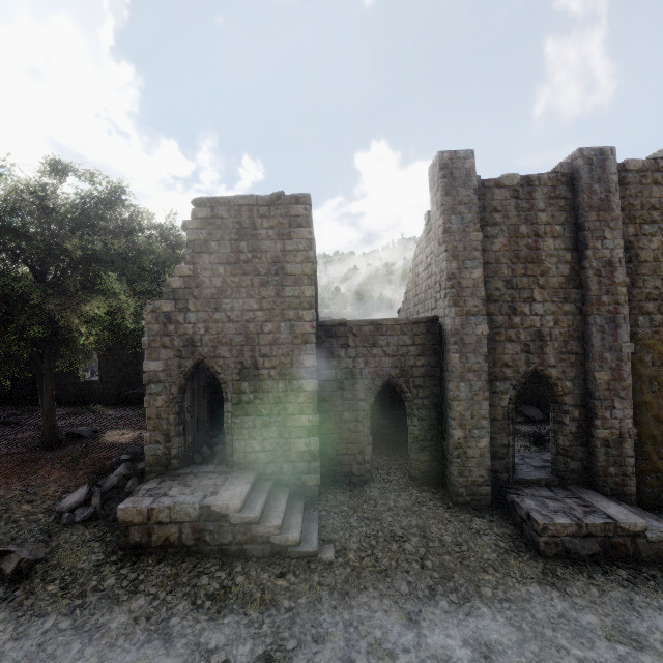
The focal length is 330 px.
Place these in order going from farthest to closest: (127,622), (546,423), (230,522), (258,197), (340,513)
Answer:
(546,423) → (258,197) → (340,513) → (230,522) → (127,622)

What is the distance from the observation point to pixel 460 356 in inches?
462

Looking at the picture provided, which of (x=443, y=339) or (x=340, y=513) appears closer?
(x=340, y=513)

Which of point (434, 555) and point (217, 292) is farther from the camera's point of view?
point (217, 292)

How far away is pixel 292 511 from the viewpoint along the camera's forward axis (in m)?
10.6

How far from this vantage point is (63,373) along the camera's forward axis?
24.9m

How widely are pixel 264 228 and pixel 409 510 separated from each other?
11.1 metres

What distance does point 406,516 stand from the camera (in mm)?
11102

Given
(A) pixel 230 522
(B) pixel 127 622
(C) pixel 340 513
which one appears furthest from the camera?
(C) pixel 340 513

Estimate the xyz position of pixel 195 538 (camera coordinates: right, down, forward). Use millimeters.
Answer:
(-3814, 5786, 9281)

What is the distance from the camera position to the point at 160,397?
38.2 feet

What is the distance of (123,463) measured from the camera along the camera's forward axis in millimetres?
11836

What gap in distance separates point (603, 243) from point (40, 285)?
20983mm

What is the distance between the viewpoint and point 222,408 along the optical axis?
56.3 ft

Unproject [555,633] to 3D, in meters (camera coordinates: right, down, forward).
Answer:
(5.15, 6.93, 7.61)

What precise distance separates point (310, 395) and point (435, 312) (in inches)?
259

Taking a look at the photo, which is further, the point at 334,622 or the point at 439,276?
the point at 439,276

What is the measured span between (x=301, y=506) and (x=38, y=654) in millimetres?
6541

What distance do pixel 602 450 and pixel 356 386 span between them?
879 centimetres

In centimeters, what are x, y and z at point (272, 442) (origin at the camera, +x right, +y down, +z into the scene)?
(-206, 393, 1169)

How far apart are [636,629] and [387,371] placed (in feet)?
29.4

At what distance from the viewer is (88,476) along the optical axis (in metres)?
12.3

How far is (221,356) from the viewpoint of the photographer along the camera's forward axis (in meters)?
11.7
